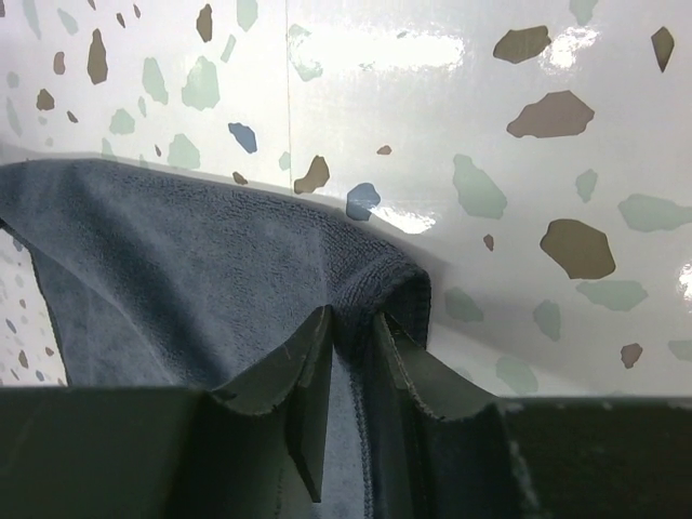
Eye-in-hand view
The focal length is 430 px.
depth from camera for the spot at (454, 227)
[a] 21.2 inches
[b] 5.5 inches
[c] 10.7 inches
b
How far off is the spot at (31, 355) from whoever took this picture?
[a] 10.5 inches
[b] 14.7 inches
b
The spot at (37, 281) and the spot at (666, 454): which is further from the camera?
[a] the spot at (37, 281)
[b] the spot at (666, 454)
a
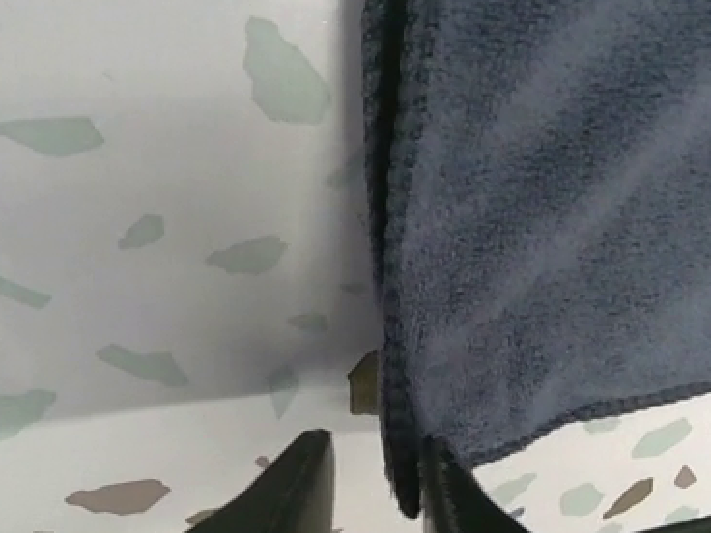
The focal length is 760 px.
depth from camera for the spot at (238, 138)
[a] 10.3 inches
[b] 5.0 inches
b
How far off is the spot at (507, 383) from whoever took this picture?
[a] 1.2 inches
[b] 6.2 inches
[c] 3.6 inches
[d] 2.1 inches
b
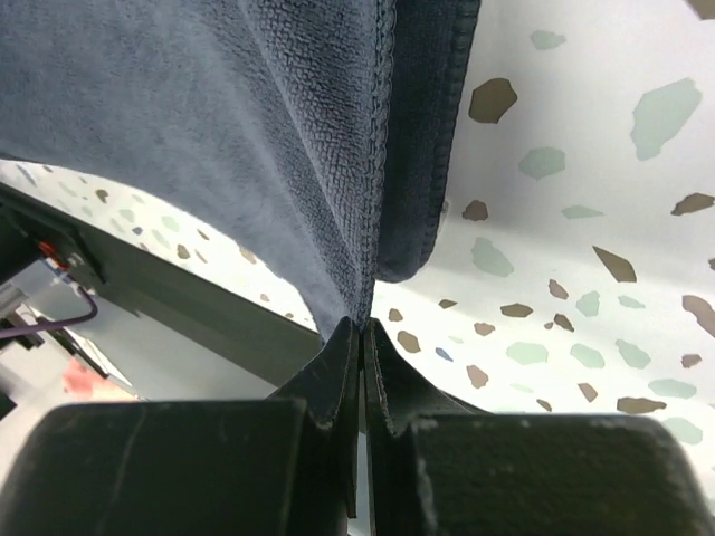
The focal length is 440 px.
depth from camera for the spot at (683, 121)
[a] 1.2 inches
[b] 8.3 inches
[c] 4.3 inches
[d] 2.3 inches
c
How far off is the spot at (152, 295) from whoever took this picture?
[a] 8.8 inches
[b] 2.8 inches
[c] 5.0 inches
[d] 15.7 inches
d
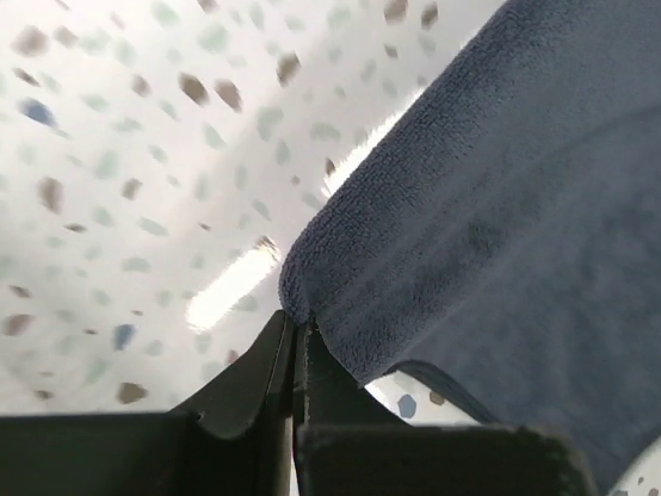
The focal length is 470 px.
depth from camera for the spot at (229, 254)
[a] 11.7 inches
[b] 7.8 inches
[c] 17.4 inches
a
How far off is the spot at (158, 397) from whoever took this picture?
[a] 3.3 inches
[b] 6.3 inches
[c] 1.8 inches
[d] 12.0 inches
d
